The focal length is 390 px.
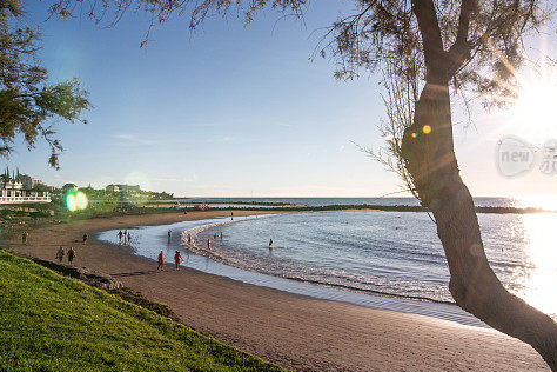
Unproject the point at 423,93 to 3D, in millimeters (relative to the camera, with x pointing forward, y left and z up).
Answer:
(3368, -1305, 834)

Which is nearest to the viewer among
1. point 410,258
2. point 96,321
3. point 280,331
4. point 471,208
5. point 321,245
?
point 471,208

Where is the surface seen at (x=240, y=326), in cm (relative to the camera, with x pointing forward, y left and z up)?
(1519, 141, -525)

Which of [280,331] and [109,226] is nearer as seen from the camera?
[280,331]

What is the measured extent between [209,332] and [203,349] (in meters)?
4.79

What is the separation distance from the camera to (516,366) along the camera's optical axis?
1349 centimetres

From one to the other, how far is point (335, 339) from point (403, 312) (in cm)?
685

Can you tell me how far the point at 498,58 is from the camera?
500 centimetres

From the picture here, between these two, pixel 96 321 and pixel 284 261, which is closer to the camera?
pixel 96 321

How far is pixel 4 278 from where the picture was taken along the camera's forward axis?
35.6 ft

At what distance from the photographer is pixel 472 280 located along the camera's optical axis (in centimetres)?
339

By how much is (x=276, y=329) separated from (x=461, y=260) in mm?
13106

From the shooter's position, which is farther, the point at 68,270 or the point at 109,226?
the point at 109,226

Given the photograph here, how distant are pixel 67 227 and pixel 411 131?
64917 mm

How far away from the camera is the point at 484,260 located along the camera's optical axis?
133 inches

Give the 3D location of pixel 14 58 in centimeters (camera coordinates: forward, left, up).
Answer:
(1574, 1073, 526)

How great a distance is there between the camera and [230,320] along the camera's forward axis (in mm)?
15979

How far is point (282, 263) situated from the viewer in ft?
116

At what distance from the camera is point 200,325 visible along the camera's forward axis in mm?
14449

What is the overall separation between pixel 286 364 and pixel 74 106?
13490mm

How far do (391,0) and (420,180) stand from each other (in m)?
2.72

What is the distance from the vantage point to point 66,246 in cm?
3789

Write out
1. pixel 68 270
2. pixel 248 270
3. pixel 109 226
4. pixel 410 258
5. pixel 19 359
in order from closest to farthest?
pixel 19 359
pixel 68 270
pixel 248 270
pixel 410 258
pixel 109 226
